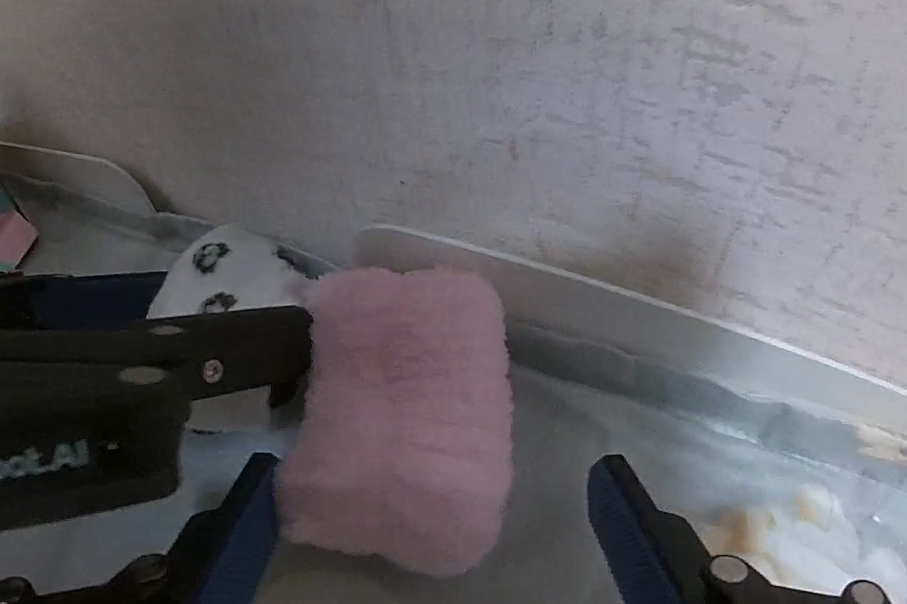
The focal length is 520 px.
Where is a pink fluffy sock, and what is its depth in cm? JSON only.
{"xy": [398, 468], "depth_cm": 10.6}
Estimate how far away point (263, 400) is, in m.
0.12
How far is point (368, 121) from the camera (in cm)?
11.2
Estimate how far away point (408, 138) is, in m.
0.11
